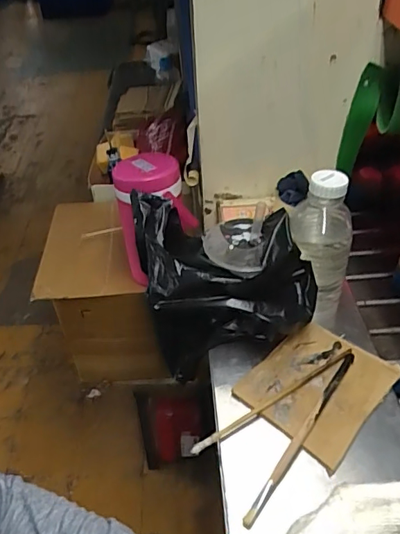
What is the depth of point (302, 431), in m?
0.585
